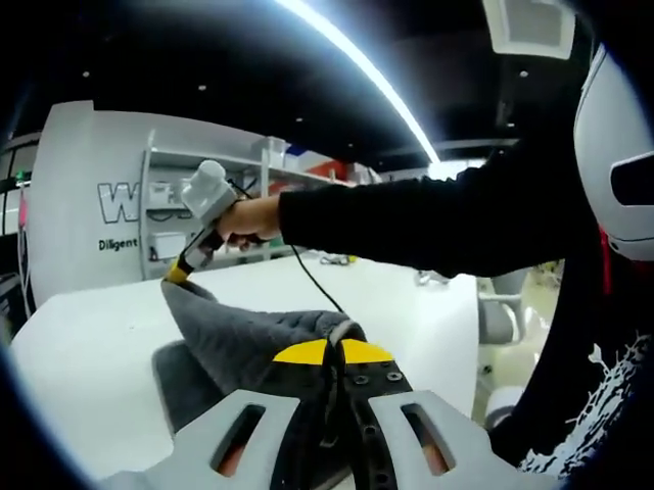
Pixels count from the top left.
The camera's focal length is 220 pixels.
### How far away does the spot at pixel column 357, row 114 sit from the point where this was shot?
around 3.11 meters

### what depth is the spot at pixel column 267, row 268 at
around 1.10 meters

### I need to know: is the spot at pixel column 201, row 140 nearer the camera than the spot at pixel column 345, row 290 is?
no

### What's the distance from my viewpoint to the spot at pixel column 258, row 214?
around 0.28 meters

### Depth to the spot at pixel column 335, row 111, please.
around 2.99 meters

